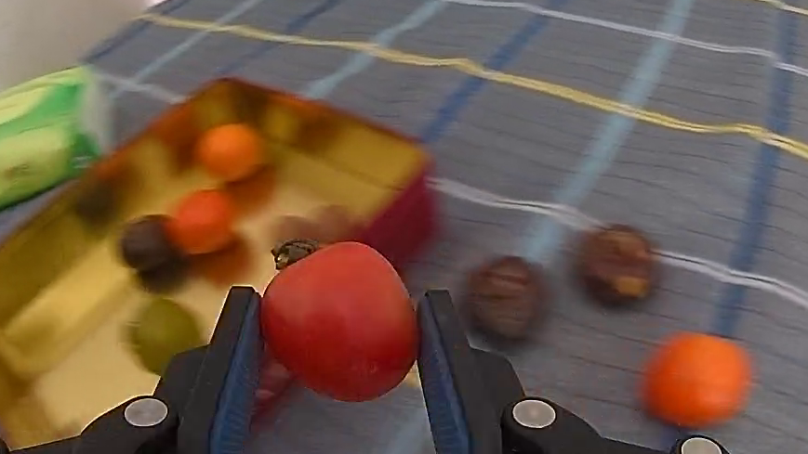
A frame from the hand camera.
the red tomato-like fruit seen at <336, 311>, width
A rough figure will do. 3 centimeters
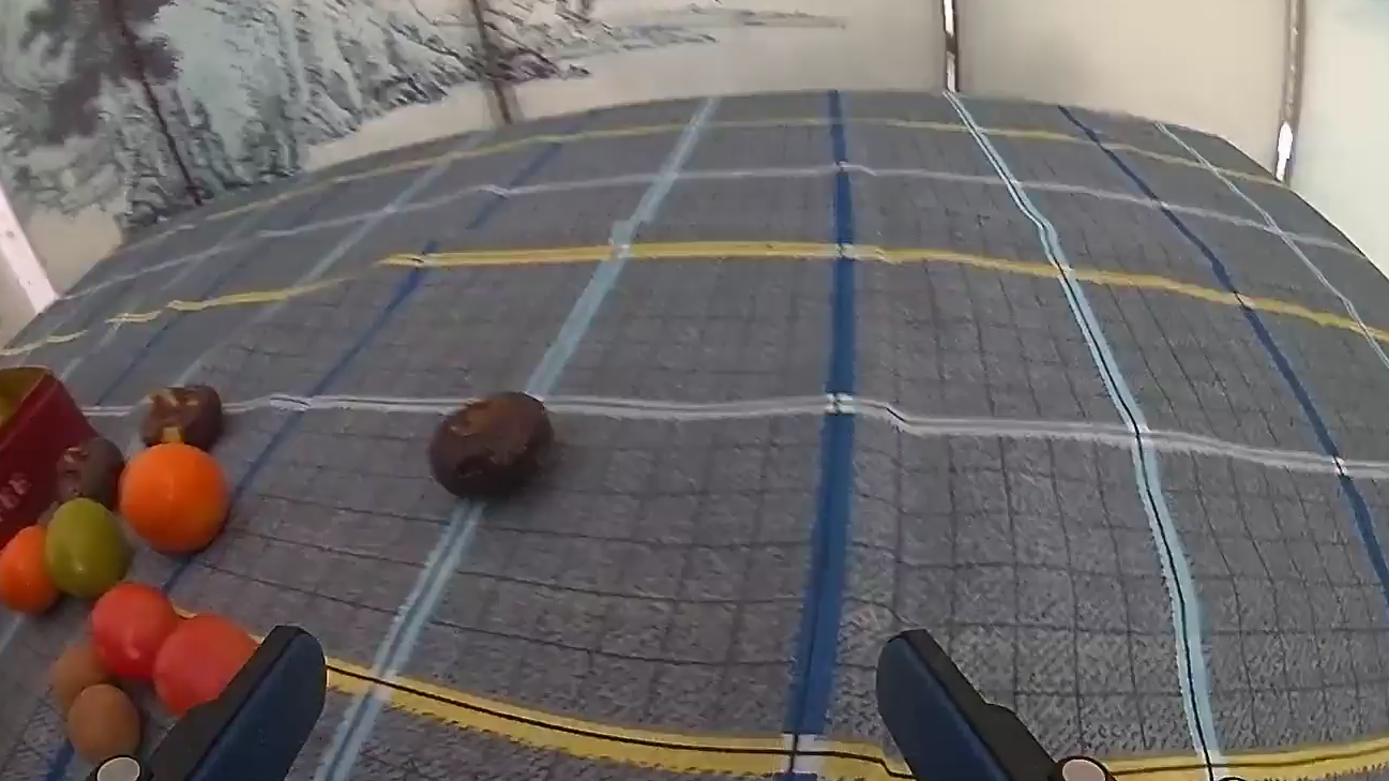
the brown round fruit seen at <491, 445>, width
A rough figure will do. 4 centimeters
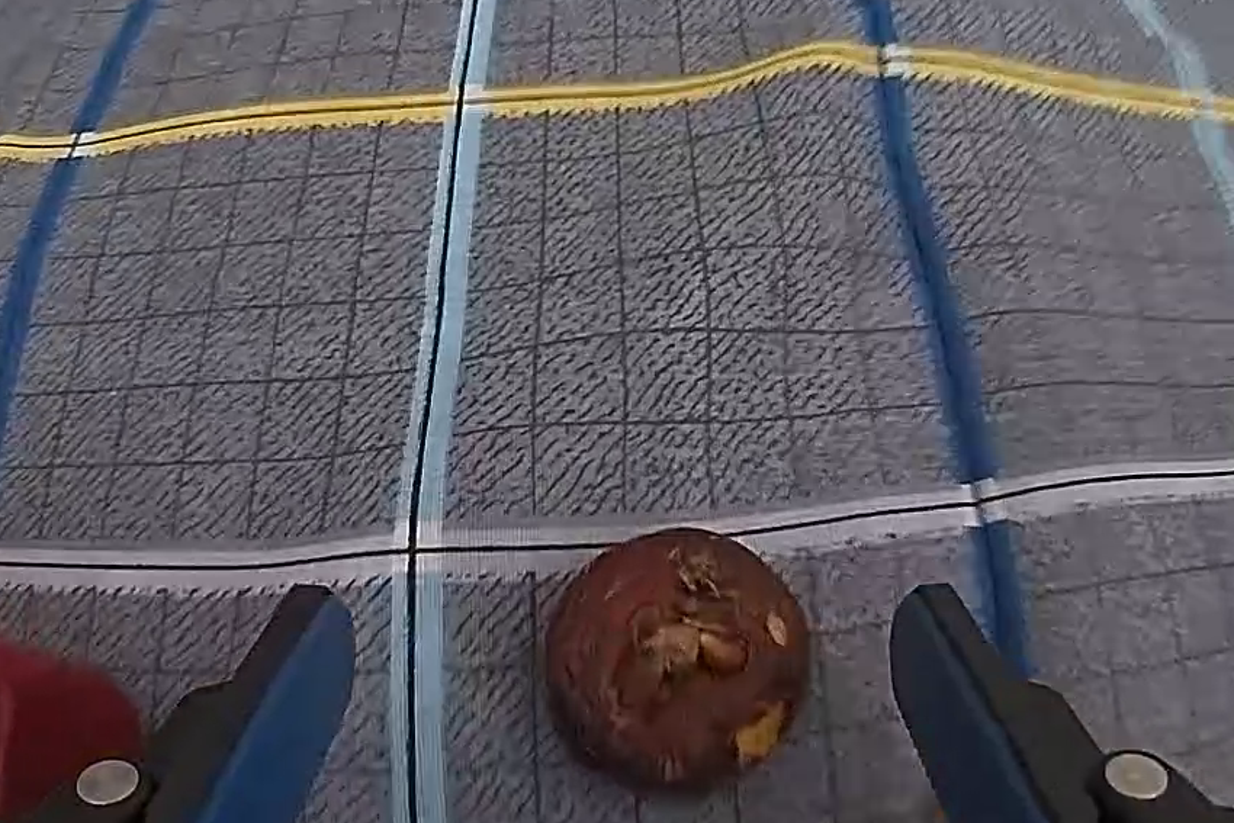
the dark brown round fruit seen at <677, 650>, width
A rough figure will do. 4 centimeters
